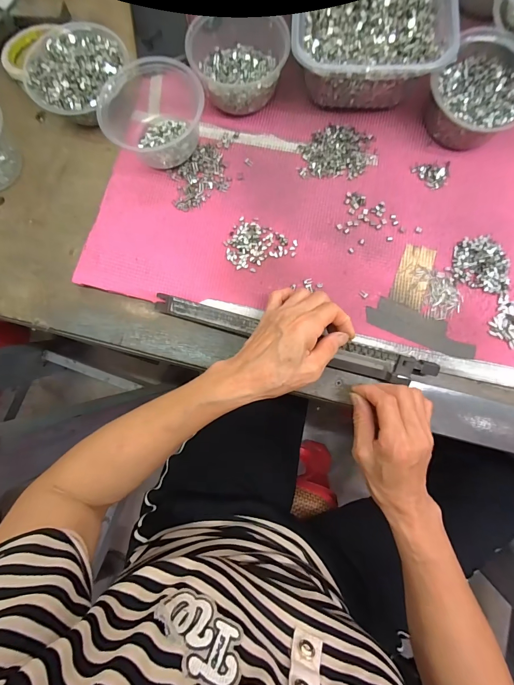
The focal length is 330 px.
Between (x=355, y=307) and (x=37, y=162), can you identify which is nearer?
(x=355, y=307)

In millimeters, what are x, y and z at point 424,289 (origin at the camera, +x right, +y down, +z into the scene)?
(189, -60, 375)

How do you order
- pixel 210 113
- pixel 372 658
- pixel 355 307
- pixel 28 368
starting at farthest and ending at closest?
pixel 28 368, pixel 210 113, pixel 355 307, pixel 372 658

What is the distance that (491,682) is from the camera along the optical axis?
0.931ft

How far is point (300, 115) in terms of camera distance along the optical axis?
417mm

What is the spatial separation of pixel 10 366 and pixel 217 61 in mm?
815

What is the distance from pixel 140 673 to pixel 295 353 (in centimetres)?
22.8

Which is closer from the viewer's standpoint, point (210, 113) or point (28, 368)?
point (210, 113)

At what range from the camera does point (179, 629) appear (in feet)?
0.685

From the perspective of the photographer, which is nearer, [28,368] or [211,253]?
[211,253]

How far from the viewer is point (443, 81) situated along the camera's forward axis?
0.376 m

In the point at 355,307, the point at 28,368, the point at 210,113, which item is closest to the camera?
the point at 355,307

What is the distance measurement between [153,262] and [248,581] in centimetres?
33.5

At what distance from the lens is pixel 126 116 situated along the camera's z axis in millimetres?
416

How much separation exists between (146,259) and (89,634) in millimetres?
333

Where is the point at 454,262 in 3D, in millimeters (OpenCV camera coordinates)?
(225, -91, 377)

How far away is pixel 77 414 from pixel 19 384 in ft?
1.309

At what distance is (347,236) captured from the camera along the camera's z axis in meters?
0.388

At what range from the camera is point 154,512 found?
0.496 m

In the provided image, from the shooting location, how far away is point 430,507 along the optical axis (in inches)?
12.60

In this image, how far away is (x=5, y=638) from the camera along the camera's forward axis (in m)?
0.180

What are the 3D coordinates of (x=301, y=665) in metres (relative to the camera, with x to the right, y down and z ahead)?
(0.032, 0.227, 0.233)

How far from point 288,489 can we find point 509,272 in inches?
17.85
